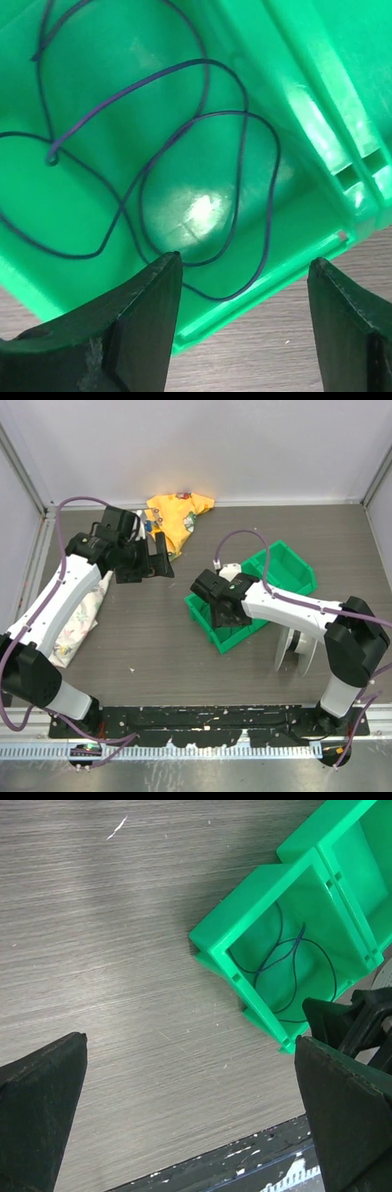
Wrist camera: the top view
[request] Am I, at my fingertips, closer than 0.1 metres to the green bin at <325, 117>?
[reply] yes
